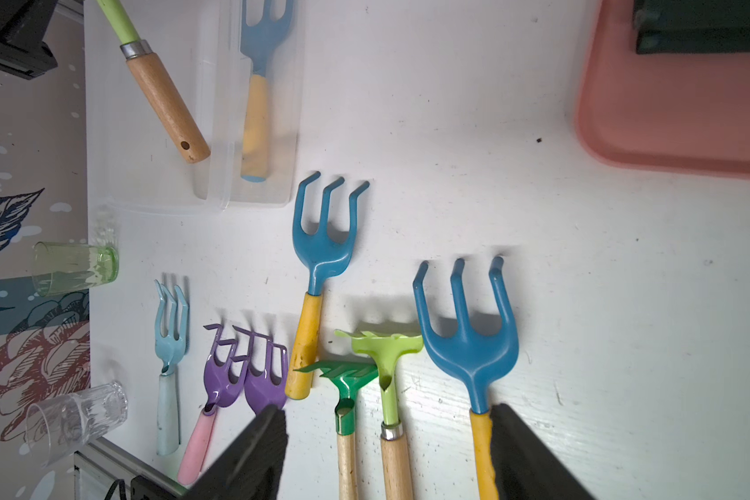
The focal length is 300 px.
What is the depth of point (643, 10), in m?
0.173
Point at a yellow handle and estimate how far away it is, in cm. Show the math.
Location: (303, 355)
Edge pixels: (295, 399), (315, 296)
Span in the image = √((315 - 295)² + (399 - 296)²) = 105 px
Actual span ≈ 9.9 cm
Depth = focal length · actual span / span in the image = 300 · 9.9 / 105 = 28.3 cm
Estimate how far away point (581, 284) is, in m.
0.213
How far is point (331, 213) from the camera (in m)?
0.301
